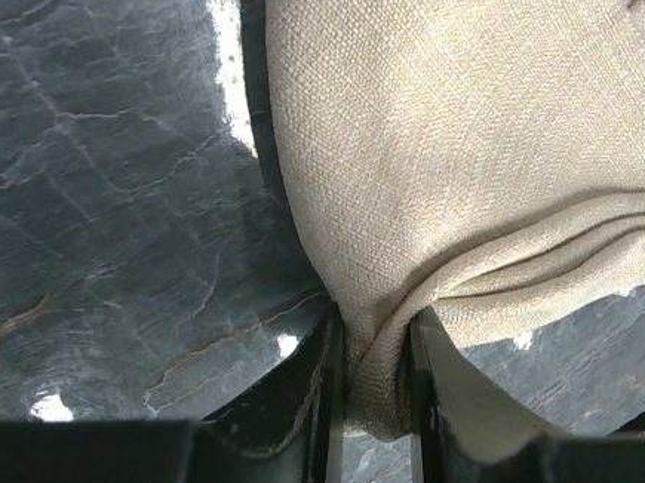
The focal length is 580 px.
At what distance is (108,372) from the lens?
134 millimetres

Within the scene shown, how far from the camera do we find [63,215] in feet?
0.372

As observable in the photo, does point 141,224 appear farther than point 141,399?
No

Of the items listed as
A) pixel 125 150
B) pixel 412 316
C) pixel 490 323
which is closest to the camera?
pixel 125 150

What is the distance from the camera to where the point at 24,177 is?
10.8 cm

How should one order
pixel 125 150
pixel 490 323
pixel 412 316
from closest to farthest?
pixel 125 150 < pixel 412 316 < pixel 490 323

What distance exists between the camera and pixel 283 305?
14.8cm

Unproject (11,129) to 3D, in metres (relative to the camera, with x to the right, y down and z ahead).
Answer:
(-0.052, -0.019, 0.103)

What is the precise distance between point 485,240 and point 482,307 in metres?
0.019

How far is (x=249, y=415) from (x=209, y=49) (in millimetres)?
68

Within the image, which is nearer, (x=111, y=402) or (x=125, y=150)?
(x=125, y=150)

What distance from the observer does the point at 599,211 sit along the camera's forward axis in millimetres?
176

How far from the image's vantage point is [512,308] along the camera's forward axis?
162 millimetres

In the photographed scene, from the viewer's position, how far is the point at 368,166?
133mm

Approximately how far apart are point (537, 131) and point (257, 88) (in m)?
0.084

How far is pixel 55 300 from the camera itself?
0.120 metres

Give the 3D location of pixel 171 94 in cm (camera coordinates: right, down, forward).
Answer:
(-2.8, -2.7, 11.2)

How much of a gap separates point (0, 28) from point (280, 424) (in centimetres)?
7.5

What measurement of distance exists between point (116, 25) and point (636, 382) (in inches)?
11.00

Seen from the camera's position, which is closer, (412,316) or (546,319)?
(412,316)

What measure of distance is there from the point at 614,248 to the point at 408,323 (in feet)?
0.265

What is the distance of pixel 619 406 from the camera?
277 mm

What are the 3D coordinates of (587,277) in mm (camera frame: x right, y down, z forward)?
(80, 11, 167)
